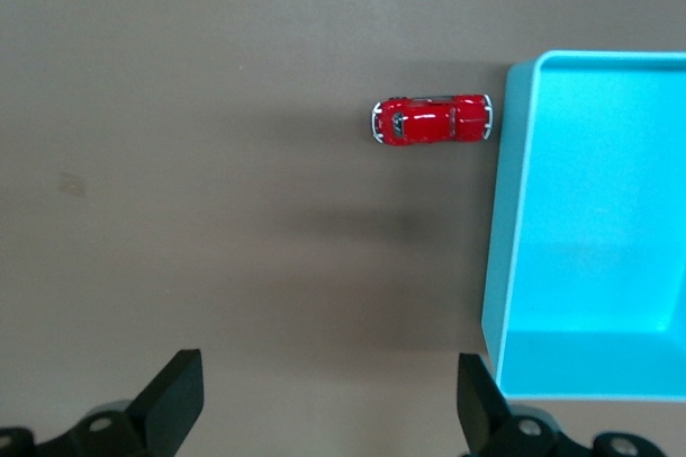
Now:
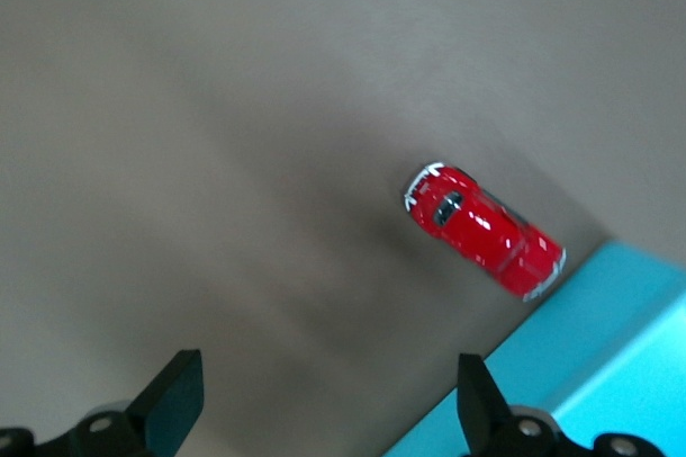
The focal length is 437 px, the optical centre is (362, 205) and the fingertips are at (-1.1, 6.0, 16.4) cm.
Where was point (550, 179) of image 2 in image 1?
[445, 62]
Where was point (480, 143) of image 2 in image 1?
[392, 74]
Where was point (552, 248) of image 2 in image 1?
[477, 99]
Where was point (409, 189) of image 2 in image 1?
[373, 130]
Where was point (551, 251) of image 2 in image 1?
[477, 101]
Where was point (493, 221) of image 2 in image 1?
[430, 111]
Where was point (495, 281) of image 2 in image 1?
[460, 141]
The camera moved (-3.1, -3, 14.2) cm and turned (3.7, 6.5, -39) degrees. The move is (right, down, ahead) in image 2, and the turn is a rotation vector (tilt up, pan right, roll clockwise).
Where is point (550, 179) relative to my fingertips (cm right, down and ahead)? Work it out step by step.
Same point in image 1: (445, 62)
Lens distortion: small
With the camera's turn undone = (445, 62) rotated by (-3.7, -6.5, 39) degrees = (457, 158)
Shift in x = 457 − 550 = -93 px
Pixels from centre = 457 − 362 = 95 px
Depth = (focal length × move right − pixels from centre × move ahead) ÷ shift = (437 × (-3.1) − 95 × 14.2) ÷ (-93) = (-1354.7 − 1349) ÷ (-93) = -2703.7 ÷ (-93) = 29.1 cm
Right of the camera = (x − centre x) × depth ÷ focal length = (550 − 362) × 29.1 ÷ 437 = 12.5 cm
Down from the camera = (y − centre y) × depth ÷ focal length = (179 − 205) × 29.1 ÷ 437 = -1.7 cm
Offset = (right, down, depth) − fingertips = (12.5, -1.7, 29.1) − (-1.1, 6.0, 16.4) = (13.6, -7.7, 12.7) cm
Would the fingertips close on that exact spot? no
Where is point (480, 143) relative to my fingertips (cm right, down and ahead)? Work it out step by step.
Same point in image 1: (392, 74)
Lens distortion: small
With the camera's turn undone = (392, 74) rotated by (-3.7, -6.5, 39) degrees = (411, 134)
Shift in x = 411 − 480 = -69 px
Pixels from centre = 411 − 362 = 49 px
Depth = (focal length × move right − pixels from centre × move ahead) ÷ shift = (437 × (-3.1) − 49 × 14.2) ÷ (-69) = (-1354.7 − 695.8) ÷ (-69) = -2050.5 ÷ (-69) = 29.7 cm
Right of the camera = (x − centre x) × depth ÷ focal length = (480 − 362) × 29.7 ÷ 437 = 8.0 cm
Down from the camera = (y − centre y) × depth ÷ focal length = (143 − 205) × 29.7 ÷ 437 = -4.2 cm
Offset = (right, down, depth) − fingertips = (8.0, -4.2, 29.7) − (-1.1, 6.0, 16.4) = (9.1, -10.2, 13.3) cm
Would the fingertips close on that exact spot? no
